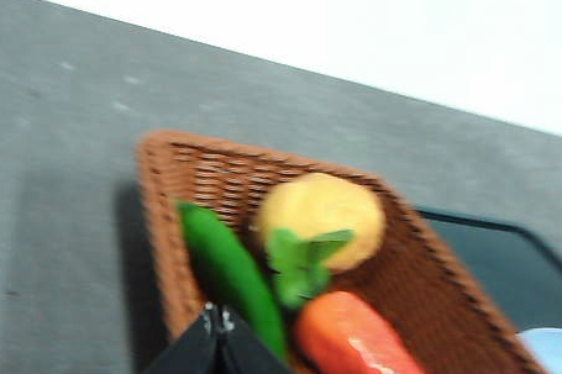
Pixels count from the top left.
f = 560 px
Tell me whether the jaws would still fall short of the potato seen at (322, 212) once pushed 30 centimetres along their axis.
No
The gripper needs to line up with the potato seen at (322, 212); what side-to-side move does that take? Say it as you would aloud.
Right by six centimetres
